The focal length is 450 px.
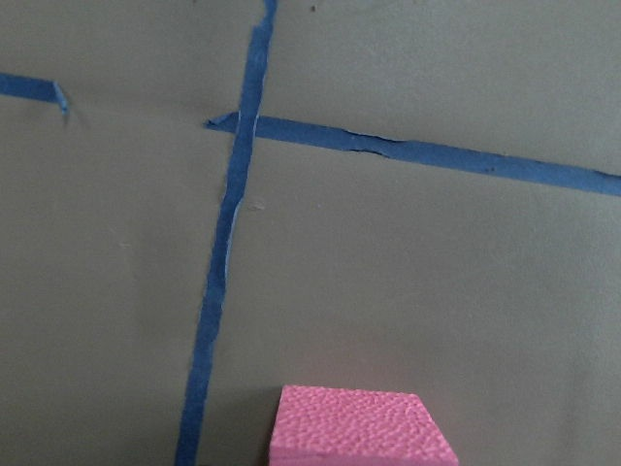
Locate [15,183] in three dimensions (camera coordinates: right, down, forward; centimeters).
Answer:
(-13.7, -2.2, 20.6)

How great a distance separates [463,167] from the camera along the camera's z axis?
20.4cm

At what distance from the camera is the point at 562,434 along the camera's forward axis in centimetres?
20.2

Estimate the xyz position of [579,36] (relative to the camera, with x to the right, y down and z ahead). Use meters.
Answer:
(0.122, -0.089, 0.204)

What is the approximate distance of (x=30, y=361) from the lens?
0.206 meters

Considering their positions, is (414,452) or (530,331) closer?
(414,452)

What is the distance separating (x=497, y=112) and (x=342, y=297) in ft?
0.360

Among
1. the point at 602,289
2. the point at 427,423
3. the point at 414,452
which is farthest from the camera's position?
the point at 602,289

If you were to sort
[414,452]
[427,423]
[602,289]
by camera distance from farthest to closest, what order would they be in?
[602,289]
[427,423]
[414,452]

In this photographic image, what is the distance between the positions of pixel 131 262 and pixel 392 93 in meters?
0.142

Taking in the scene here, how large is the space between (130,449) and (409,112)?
200 millimetres

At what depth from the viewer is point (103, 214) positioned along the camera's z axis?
0.206 m

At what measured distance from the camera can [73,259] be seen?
0.206m

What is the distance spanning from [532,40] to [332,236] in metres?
0.128

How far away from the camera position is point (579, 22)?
0.668 ft

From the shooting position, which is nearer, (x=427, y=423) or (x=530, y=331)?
(x=427, y=423)

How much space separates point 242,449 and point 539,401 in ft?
0.449

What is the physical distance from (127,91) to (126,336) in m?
0.112

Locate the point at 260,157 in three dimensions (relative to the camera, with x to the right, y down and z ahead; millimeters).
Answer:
(-23, -34, 205)

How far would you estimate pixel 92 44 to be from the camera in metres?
0.207

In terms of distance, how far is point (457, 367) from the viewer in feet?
0.666

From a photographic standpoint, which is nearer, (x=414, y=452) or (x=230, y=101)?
(x=414, y=452)

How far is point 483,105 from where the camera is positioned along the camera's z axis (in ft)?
0.669
